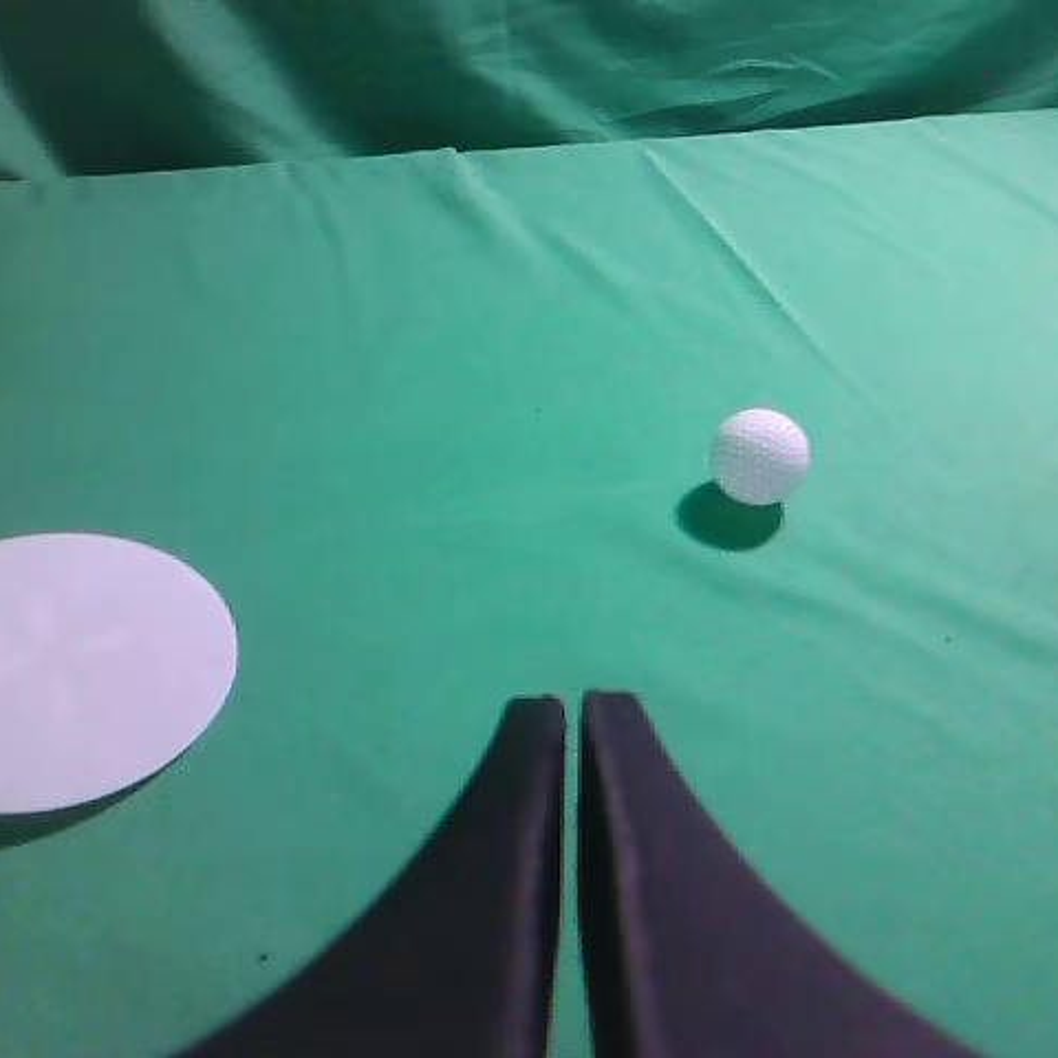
### gripper aperture needed for the ball?
36 millimeters

### For the log: distance between the round white plate at (38,671) and the ball at (763,446)?
254 millimeters

### What's the distance to the round white plate from the camera position?
332 millimeters

